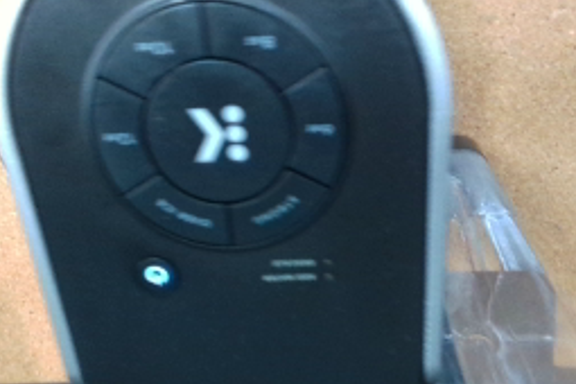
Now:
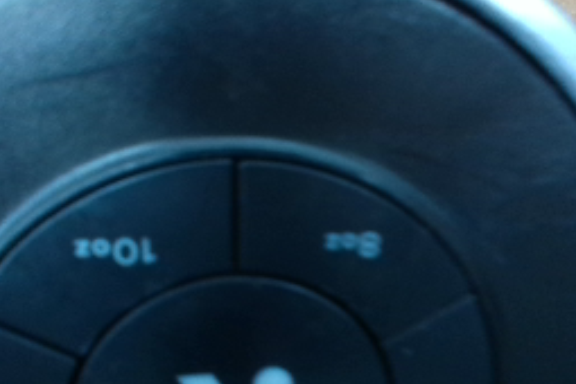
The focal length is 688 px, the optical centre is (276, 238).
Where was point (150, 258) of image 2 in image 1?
[171, 51]
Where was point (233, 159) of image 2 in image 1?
[202, 2]
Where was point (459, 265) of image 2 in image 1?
[315, 51]
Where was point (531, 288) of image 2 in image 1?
[355, 62]
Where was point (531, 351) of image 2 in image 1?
[361, 97]
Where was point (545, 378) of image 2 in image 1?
[370, 112]
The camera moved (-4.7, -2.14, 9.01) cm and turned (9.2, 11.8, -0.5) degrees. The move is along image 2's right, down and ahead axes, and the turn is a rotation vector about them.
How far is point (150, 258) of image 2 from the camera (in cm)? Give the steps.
Same point in image 1: (171, 51)
Lens distortion: small
With the camera's turn undone = (171, 51) rotated by (-9.2, -11.8, 0.5) degrees = (26, 158)
Disparity in x = 26 - 150 = -124 px
Pixels from centre = 26 - 276 = -250 px
Depth = (focal length * move right - pixels from centre * move ahead) / disparity = (688 * (-4.7) - (-250) * 9.01) / (-124) = (-3233.6 - (-2252.5)) / (-124) = -981.1 / (-124) = 7.9 cm
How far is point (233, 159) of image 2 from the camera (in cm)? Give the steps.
Same point in image 1: (202, 2)
Lens distortion: small
With the camera's turn undone = (202, 2) rotated by (-9.2, -11.8, 0.5) degrees = (61, 112)
Disparity in x = 61 - 233 = -172 px
Pixels from centre = 61 - 276 = -215 px
Depth = (focal length * move right - pixels from centre * move ahead) / disparity = (688 * (-4.7) - (-215) * 9.01) / (-172) = (-3233.6 - (-1937.15)) / (-172) = -1296.45 / (-172) = 7.5 cm
